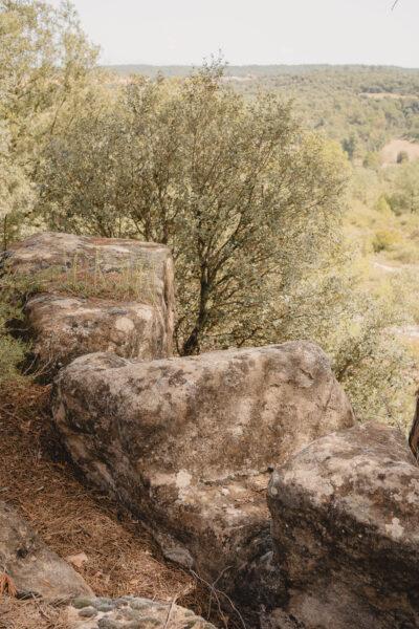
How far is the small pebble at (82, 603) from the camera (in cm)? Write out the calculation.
Endpoints: (71, 603), (91, 601)
True span ≈ 13.0 cm
Span in pixels = sqrt((91 - 71)^2 + (603 - 601)^2) = 20 px
Focal length ≈ 520 px
Depth = focal length * true span / span in pixels = 520 * 13.0 / 20 = 338.0 cm
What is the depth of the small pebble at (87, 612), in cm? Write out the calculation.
Endpoints: (78, 613), (97, 610)
True span ≈ 11.7 cm
Span in pixels = sqrt((97 - 78)^2 + (613 - 610)^2) = 19 px
Depth = focal length * true span / span in pixels = 520 * 11.7 / 19 = 320.2 cm
